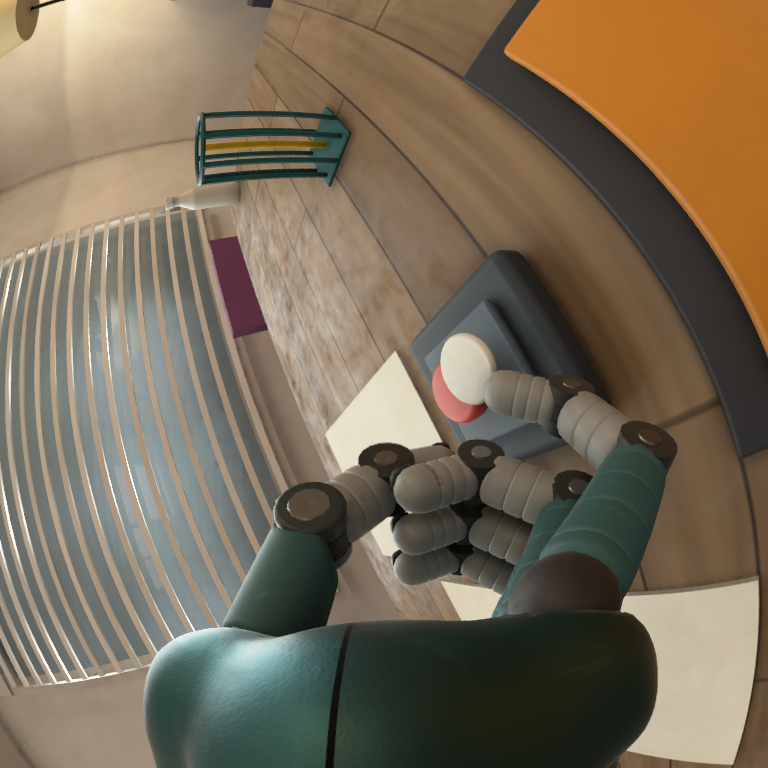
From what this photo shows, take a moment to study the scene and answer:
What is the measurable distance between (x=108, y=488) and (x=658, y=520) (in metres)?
1.310

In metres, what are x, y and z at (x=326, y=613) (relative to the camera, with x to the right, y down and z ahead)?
(-0.015, 0.059, 0.070)

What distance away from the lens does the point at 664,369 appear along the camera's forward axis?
4.68 inches

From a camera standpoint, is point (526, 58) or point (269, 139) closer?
point (526, 58)

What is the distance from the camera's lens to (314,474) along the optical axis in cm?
127.4

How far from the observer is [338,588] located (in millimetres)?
1020

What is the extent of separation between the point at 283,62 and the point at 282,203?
247 mm

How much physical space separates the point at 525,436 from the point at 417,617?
47.0 centimetres

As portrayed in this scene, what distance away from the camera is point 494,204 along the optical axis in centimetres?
17.3

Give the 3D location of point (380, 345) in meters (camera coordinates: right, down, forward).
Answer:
(-0.003, -0.038, 0.325)

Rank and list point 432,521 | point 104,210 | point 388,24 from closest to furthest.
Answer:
point 432,521 < point 388,24 < point 104,210

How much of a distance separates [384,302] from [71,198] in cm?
252.3

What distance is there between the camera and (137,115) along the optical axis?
1.334 m

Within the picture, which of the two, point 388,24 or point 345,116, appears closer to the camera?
point 388,24

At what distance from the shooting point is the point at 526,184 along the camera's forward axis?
15.0 cm

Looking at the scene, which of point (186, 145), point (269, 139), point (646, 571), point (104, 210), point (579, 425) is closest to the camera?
point (579, 425)

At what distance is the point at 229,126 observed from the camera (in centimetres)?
188.0

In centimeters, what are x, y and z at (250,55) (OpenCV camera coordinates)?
(-94.6, -232.7, 137.6)

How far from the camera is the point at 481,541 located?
104 mm

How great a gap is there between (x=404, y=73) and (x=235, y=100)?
269.0cm

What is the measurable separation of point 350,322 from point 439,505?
292mm

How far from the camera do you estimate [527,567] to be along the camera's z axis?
64 mm

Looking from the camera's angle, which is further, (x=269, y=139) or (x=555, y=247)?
(x=269, y=139)
